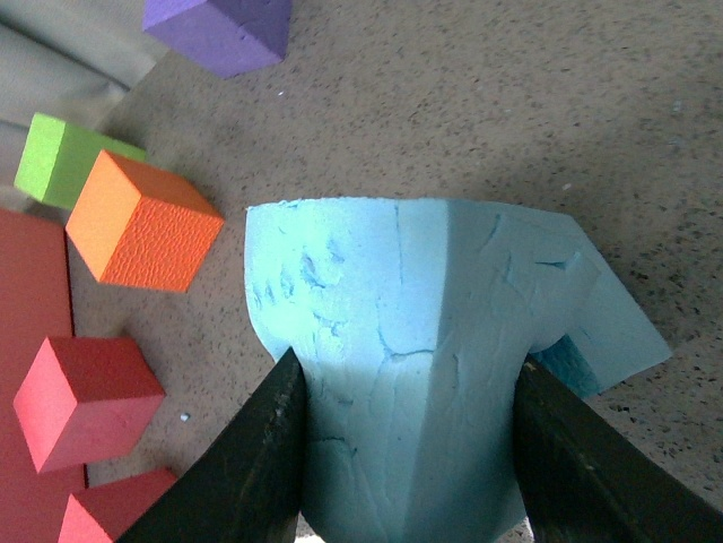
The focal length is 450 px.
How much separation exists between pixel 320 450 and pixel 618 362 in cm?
10.9

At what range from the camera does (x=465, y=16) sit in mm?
225

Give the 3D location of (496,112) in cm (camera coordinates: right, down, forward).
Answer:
(6.3, -7.7, 20.9)

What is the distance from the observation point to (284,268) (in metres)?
0.088

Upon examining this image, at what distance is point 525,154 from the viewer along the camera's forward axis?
19.9 cm

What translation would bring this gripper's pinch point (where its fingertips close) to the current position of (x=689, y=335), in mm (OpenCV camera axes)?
(106, 2, 56)

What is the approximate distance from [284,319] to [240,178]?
9.11 inches

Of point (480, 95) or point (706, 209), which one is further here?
point (480, 95)

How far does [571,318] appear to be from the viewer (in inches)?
3.99

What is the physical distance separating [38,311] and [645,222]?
1.393 feet

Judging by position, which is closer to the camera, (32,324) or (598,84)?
(598,84)

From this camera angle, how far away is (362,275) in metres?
0.075

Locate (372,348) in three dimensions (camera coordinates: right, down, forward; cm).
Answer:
(0.2, 1.2, 7.4)

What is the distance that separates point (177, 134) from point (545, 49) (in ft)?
0.868

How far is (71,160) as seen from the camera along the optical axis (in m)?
0.321

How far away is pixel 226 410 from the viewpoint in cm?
27.2

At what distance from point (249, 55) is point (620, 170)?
229mm

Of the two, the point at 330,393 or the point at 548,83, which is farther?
the point at 548,83

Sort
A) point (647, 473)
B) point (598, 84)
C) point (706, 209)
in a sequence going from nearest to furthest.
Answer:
point (647, 473)
point (706, 209)
point (598, 84)

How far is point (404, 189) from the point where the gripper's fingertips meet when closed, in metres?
0.143

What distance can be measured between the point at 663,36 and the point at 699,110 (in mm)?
35

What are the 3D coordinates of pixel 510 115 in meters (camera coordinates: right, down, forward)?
(0.068, -0.074, 0.206)

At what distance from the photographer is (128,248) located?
26.1cm

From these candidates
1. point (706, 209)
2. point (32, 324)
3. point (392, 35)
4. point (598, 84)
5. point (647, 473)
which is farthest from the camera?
point (32, 324)

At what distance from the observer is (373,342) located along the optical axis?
2.89 inches

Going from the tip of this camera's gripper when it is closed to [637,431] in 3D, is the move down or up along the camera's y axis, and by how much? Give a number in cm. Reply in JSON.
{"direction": "down", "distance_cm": 3.7}

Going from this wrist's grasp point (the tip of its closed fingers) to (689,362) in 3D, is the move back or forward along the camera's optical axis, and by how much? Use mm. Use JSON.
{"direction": "forward", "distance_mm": 55}
